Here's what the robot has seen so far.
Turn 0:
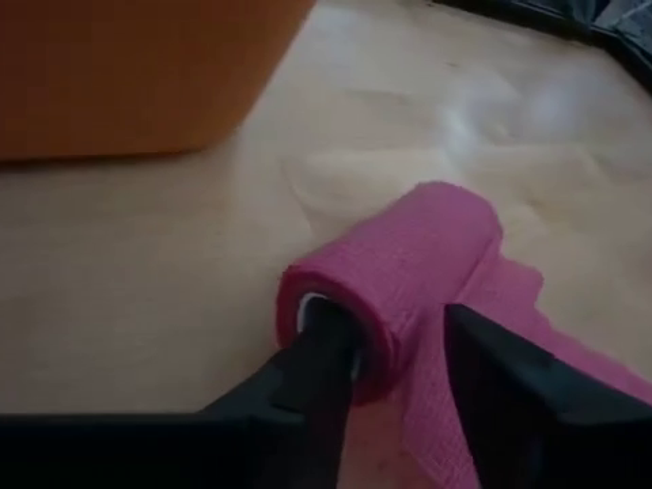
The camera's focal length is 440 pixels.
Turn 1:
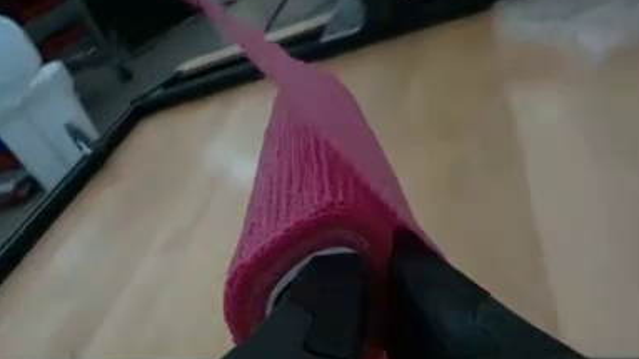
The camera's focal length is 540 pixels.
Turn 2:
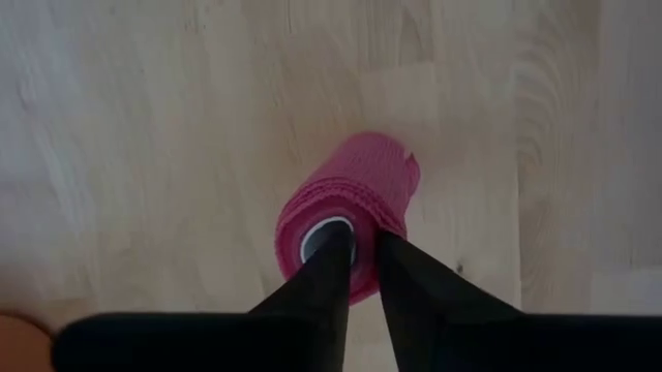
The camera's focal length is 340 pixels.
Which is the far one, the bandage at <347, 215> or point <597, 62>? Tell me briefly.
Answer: Point <597, 62> is deeper.
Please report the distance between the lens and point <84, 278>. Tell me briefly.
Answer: Looks like 24.9 cm.
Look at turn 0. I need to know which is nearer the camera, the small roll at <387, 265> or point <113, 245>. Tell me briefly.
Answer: It looks like the small roll at <387, 265> is nearer.
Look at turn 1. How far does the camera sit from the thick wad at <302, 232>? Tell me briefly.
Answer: About 9.0 cm from the camera.
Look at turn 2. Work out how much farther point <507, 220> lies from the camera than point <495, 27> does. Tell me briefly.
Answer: 2.8 cm farther.
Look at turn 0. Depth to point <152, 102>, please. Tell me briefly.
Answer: About 12.4 cm from the camera.
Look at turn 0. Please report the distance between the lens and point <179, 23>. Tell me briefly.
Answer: The depth is 10.3 cm.
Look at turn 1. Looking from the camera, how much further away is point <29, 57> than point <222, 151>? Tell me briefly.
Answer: Close to 183.8 cm.
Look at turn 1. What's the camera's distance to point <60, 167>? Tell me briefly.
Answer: The depth is 273.6 cm.
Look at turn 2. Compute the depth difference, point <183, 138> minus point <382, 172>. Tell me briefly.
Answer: 7.6 cm more distance.
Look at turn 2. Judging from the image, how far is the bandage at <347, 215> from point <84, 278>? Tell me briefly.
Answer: That's roughly 24.7 cm.
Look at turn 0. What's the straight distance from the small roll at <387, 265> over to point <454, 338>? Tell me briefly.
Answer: Somewhere around 2.5 cm.
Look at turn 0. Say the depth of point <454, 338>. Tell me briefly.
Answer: About 9.2 cm.
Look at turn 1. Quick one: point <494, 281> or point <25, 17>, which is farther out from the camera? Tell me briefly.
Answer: point <25, 17>
